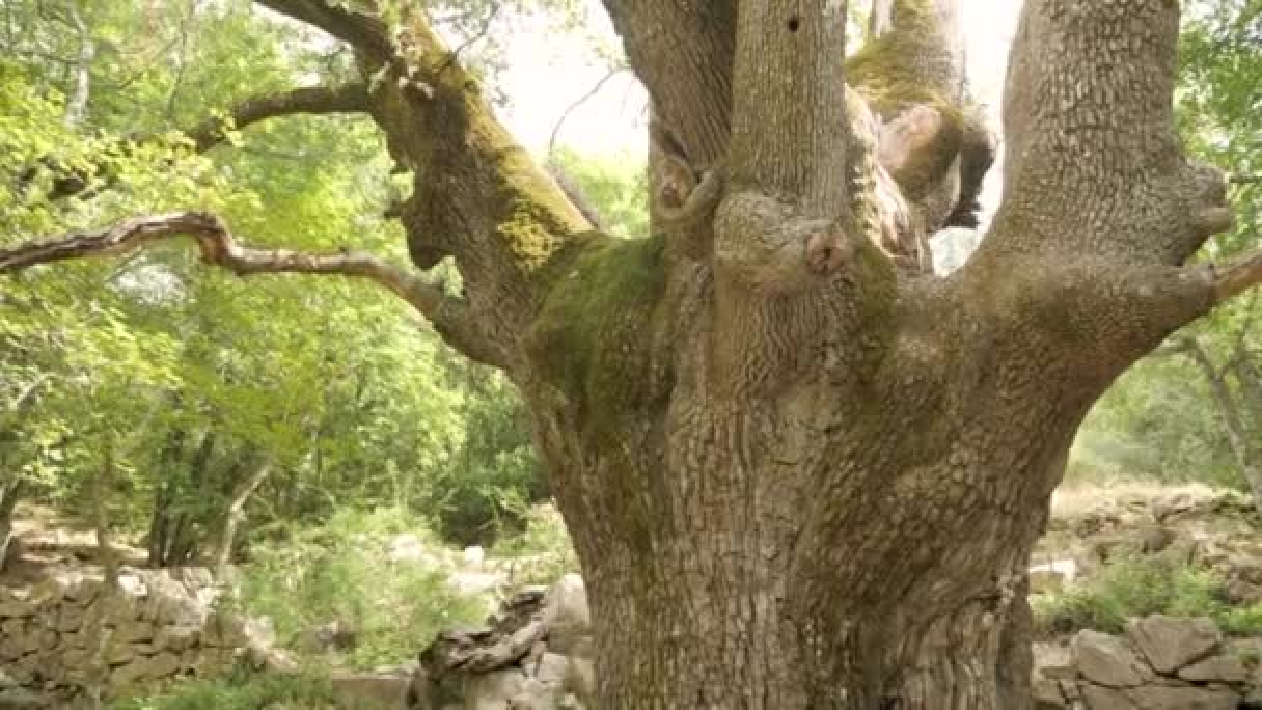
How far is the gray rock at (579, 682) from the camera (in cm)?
732.4
